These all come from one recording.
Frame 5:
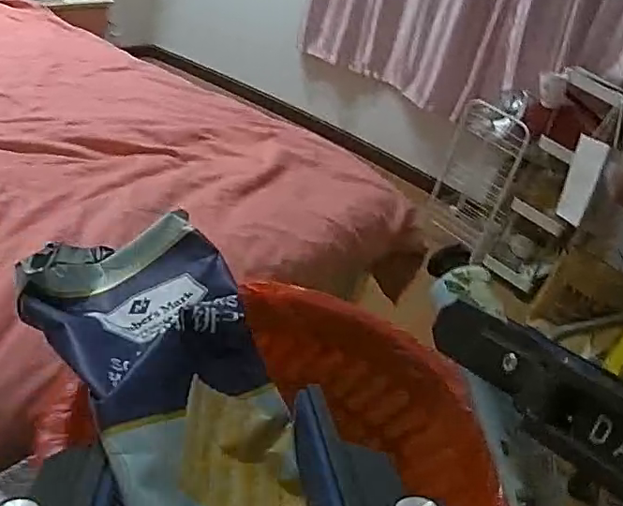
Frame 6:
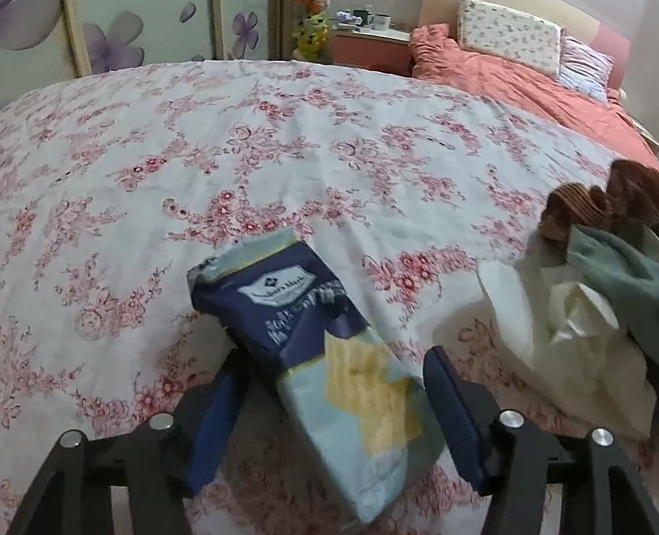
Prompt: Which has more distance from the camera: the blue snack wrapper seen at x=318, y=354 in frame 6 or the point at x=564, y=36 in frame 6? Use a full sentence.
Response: Of the point at x=564, y=36 in frame 6 and the blue snack wrapper seen at x=318, y=354 in frame 6, the one with the larger depth is the point at x=564, y=36 in frame 6.

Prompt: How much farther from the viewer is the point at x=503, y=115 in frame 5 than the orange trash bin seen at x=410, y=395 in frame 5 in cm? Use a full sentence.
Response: The distance from the camera to the point at x=503, y=115 in frame 5 exceeds that to the orange trash bin seen at x=410, y=395 in frame 5 by 149.9 centimeters.

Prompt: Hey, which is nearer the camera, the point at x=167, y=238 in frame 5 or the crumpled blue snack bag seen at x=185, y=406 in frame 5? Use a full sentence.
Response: For the point at x=167, y=238 in frame 5 versus the crumpled blue snack bag seen at x=185, y=406 in frame 5, closer to the camera is the crumpled blue snack bag seen at x=185, y=406 in frame 5.

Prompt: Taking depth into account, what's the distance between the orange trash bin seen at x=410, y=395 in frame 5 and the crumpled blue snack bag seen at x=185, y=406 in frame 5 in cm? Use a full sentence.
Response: The direct distance between the orange trash bin seen at x=410, y=395 in frame 5 and the crumpled blue snack bag seen at x=185, y=406 in frame 5 works out to 31.1 centimeters.

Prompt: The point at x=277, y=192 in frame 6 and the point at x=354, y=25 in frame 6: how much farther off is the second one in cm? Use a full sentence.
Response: Along the depth axis, the point at x=354, y=25 in frame 6 lies beyond the point at x=277, y=192 in frame 6 by 131.8 centimeters.

